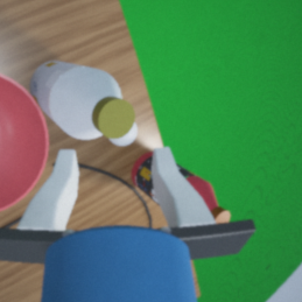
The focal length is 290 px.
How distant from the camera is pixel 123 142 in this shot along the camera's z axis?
15.35 inches

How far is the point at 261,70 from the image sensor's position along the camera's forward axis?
6.527ft

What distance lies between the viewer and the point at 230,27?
1.687 meters

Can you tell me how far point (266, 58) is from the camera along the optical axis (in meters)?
1.984

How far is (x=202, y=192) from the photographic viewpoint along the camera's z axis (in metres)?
0.367

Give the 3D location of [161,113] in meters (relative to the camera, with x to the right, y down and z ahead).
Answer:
(0.059, -0.207, 1.601)

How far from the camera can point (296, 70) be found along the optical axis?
2282 mm

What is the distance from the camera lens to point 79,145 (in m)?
0.397

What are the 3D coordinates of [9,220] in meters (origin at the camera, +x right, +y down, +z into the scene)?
(-0.200, 0.105, 0.374)

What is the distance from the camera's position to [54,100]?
9.14 inches

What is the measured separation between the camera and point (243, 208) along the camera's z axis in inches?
95.90

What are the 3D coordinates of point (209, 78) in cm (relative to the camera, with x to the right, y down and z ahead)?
(36.5, -43.8, 171.7)
